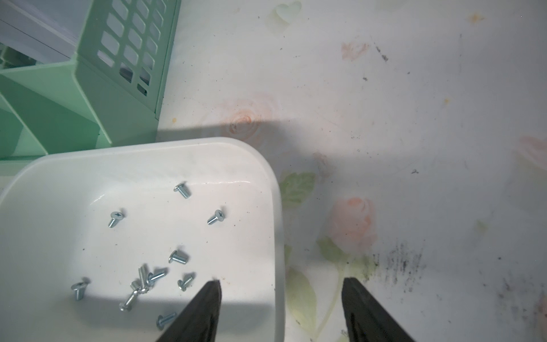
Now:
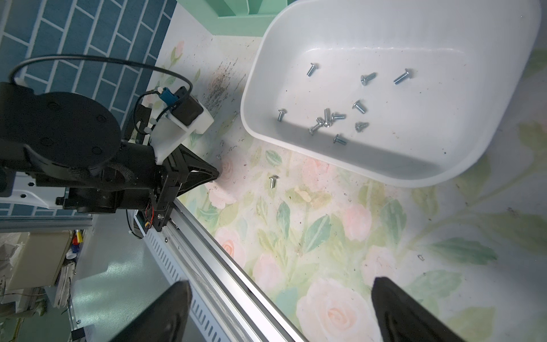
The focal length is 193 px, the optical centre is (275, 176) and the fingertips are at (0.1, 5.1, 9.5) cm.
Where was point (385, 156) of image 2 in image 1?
[223, 311]
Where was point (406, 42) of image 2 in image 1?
[204, 177]
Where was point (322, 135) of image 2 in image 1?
[143, 306]
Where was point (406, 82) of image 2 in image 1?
[219, 223]
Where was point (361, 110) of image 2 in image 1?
[181, 261]
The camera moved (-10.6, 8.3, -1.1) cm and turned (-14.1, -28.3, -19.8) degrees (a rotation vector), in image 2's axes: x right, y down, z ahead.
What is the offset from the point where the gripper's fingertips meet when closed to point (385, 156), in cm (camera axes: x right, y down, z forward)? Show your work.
Same point in image 1: (223, 311)
Lens distortion: small
Without the rotation = (223, 311) rotated by (14.1, 28.3, 19.8) degrees = (290, 240)
Shift in x = 290 - 385 = -95 px
Pixels from centre = 290 - 275 = 15 px
Depth = (focal length × move right - pixels from centre × move ahead) / shift = (193 × (-10.6) - 15 × (-1.1)) / (-95) = (-2045.8 - (-16.5)) / (-95) = -2029.3 / (-95) = 21.4 cm
Right of the camera ≈ 12.3 cm
Down from the camera ≈ -2.1 cm
Offset = (right, down, depth) - fingertips = (12.3, -2.1, 21.4) - (0.1, 5.1, 9.5) = (12.2, -7.2, 11.9) cm
If I closed now, would that point be between the fingertips? no
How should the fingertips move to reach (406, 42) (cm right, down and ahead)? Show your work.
Same point in image 1: (204, 177)
Lens distortion: small
Without the rotation = (204, 177) rotated by (14.1, 28.3, 19.8) degrees = (313, 122)
Shift in x = 313 - 406 = -93 px
Pixels from centre = 313 - 275 = 38 px
Depth = (focal length × move right - pixels from centre × move ahead) / shift = (193 × (-10.6) - 38 × (-1.1)) / (-93) = (-2045.8 - (-41.8)) / (-93) = -2004 / (-93) = 21.5 cm
Right of the camera ≈ 14.6 cm
Down from the camera ≈ -14.0 cm
Offset = (right, down, depth) - fingertips = (14.6, -14.0, 21.5) - (0.1, 5.1, 9.5) = (14.5, -19.1, 12.0) cm
If I closed now, would that point be between the fingertips? no
